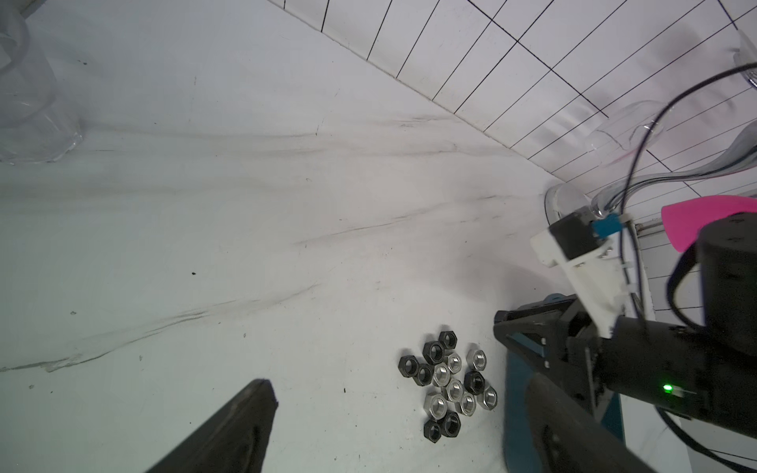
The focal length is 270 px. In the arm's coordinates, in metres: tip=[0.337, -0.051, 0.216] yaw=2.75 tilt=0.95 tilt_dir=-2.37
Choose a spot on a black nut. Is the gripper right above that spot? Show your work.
Black nut: at (432, 349)
Going straight down, the gripper lands at: (289, 361)
Error right in the image ≈ 0.162 m
Error up in the image ≈ 0.011 m
Image right, in the arm's axes = (cos(yaw), sin(yaw)) = (cos(2.75), sin(2.75)) = (-0.924, 0.382)
Image up, in the arm's axes = (-sin(yaw), cos(yaw)) = (-0.382, -0.924)
Move = error right × image right + error up × image up = 0.162 × (-0.924, 0.382) + 0.011 × (-0.382, -0.924) = (-0.154, 0.052) m
Target = tip + move = (0.337, -0.051) + (-0.154, 0.052) = (0.183, 0.001) m
Length of the move = √((-0.154)² + 0.052²) = 0.163 m
Lined up (within 0.02 m)? 0.163 ≥ 0.02, so no
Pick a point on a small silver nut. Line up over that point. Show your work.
Small silver nut: at (435, 405)
Going straight down, the gripper lands at: (289, 361)
Error right in the image ≈ 0.171 m
Error up in the image ≈ -0.047 m
Image right, in the arm's axes = (cos(yaw), sin(yaw)) = (cos(2.75), sin(2.75)) = (-0.924, 0.382)
Image up, in the arm's axes = (-sin(yaw), cos(yaw)) = (-0.382, -0.924)
Move = error right × image right + error up × image up = 0.171 × (-0.924, 0.382) + (-0.047) × (-0.382, -0.924) = (-0.140, 0.109) m
Target = tip + move = (0.337, -0.051) + (-0.140, 0.109) = (0.197, 0.058) m
Length of the move = √((-0.140)² + 0.109²) = 0.177 m
Lined up to begin with (within 0.02 m)? 0.177 ≥ 0.02, so no
